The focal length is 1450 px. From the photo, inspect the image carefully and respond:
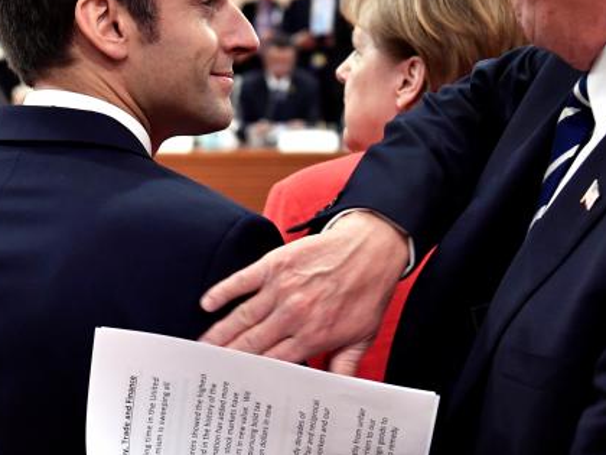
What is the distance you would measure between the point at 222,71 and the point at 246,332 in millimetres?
448

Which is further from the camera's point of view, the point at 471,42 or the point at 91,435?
the point at 471,42

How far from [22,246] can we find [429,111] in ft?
1.62

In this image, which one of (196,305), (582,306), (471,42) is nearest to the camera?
(582,306)

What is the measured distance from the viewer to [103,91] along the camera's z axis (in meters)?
1.64

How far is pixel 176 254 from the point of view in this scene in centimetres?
146

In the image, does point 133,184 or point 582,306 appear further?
point 133,184

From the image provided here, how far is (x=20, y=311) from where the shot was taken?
147cm

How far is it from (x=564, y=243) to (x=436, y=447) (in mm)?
248

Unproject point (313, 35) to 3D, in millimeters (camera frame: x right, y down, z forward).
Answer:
(95, -1701, 12826)

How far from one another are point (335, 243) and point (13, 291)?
0.33m

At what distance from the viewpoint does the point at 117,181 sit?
1.52 m

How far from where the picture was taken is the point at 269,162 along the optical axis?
27.6ft

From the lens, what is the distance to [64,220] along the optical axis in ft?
4.87

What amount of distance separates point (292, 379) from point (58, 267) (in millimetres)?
299

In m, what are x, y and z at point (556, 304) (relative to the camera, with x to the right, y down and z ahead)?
(0.21, 0.06, 1.21)

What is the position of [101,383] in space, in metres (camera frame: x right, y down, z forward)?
(-0.18, 0.14, 1.34)

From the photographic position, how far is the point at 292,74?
36.1 ft

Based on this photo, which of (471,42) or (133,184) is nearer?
(133,184)

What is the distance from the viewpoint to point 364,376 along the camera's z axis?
209cm

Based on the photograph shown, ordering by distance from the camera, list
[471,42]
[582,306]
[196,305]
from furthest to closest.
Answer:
[471,42]
[196,305]
[582,306]

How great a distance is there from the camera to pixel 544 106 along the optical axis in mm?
1545

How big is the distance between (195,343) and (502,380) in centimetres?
27
